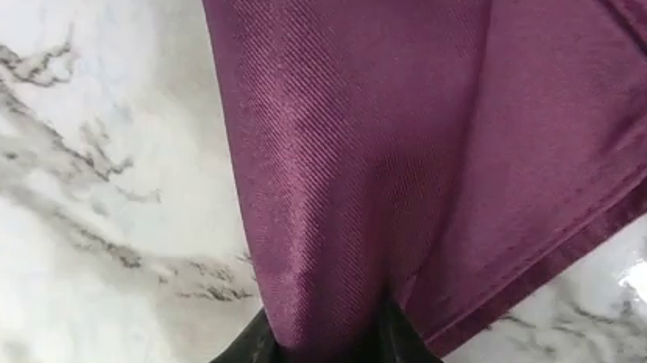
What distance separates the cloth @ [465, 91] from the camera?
approx. 11.8 cm
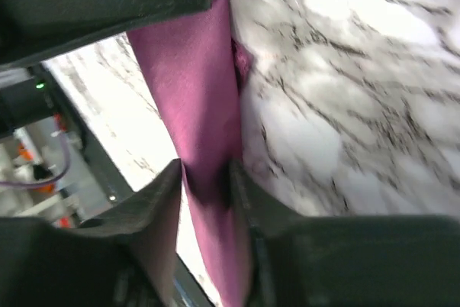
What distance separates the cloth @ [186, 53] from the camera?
approx. 12.8 cm
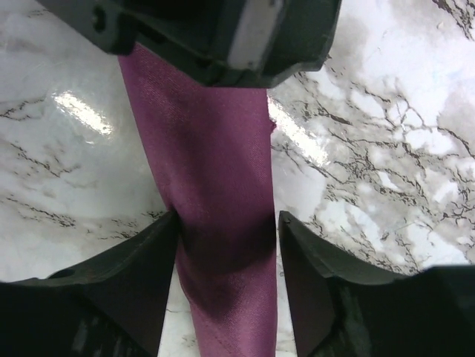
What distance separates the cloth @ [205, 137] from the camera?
approx. 11.7 cm
